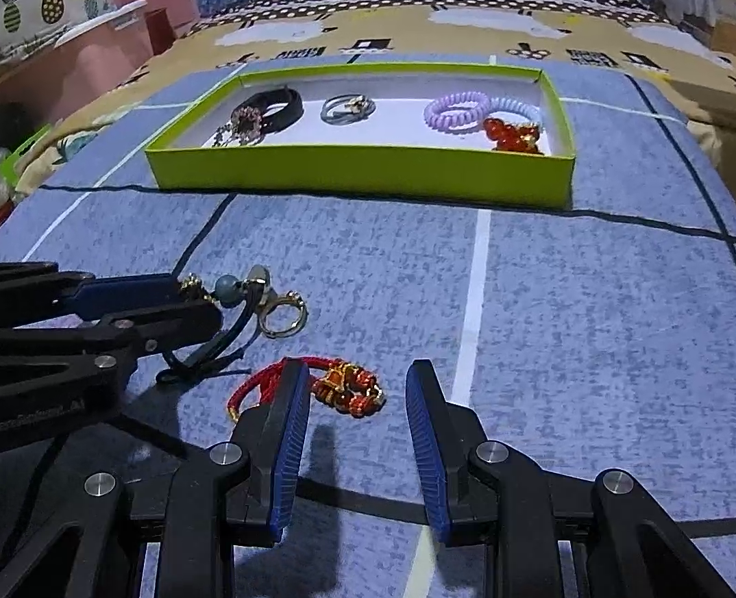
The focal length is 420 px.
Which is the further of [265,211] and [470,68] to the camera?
[470,68]

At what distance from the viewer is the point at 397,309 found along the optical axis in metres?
0.182

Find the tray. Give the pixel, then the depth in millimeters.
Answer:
[358,181], 232 millimeters

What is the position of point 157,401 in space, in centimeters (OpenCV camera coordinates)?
(-8.7, 4.4, 15.8)

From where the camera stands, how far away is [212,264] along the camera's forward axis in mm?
212

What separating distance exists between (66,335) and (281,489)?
0.089m

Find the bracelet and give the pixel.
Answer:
(337, 386)

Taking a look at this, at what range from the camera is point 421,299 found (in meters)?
0.184

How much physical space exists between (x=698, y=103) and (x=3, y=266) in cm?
78.3

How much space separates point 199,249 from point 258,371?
3.72 inches

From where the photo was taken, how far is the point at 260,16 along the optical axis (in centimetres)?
103.1

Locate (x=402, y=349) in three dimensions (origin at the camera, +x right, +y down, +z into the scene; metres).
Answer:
(0.014, 0.020, 0.168)

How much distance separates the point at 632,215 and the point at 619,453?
143 mm

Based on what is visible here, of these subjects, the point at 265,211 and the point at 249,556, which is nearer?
the point at 249,556

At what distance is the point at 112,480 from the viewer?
65mm

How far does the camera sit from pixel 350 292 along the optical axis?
0.191m

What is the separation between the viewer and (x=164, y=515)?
6.5 centimetres

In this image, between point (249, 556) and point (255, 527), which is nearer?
point (255, 527)

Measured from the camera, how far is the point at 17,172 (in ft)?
2.391
